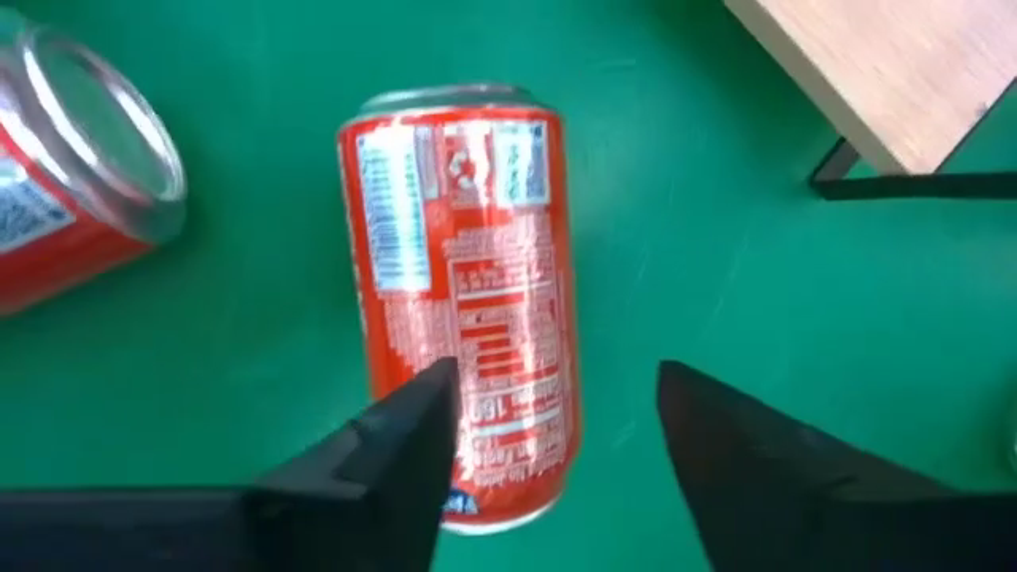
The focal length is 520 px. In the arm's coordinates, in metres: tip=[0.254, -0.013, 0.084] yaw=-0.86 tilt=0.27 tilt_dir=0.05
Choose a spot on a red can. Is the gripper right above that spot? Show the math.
Red can: at (461, 302)
Going straight down, the gripper lands at: (543, 360)
Gap right in the picture ≈ -0.020 m
Gap up in the picture ≈ 0.015 m
Picture right, in the arm's axes = (cos(yaw), sin(yaw)) = (cos(-0.86), sin(-0.86)) = (0.652, -0.758)
Picture up, in the arm's axes = (-sin(yaw), cos(yaw)) = (0.758, 0.652)
Move = gap right * picture right + gap up * picture up = -0.020 * (0.652, -0.758) + 0.015 * (0.758, 0.652) = (-0.002, 0.025) m
Goal = tip + move = (0.254, -0.013) + (-0.002, 0.025) = (0.252, 0.012) m
Distance to move = sqrt((-0.002)^2 + 0.025^2) = 0.025 m
Lined up (within 0.02 m)? 0.025 >= 0.02, so no
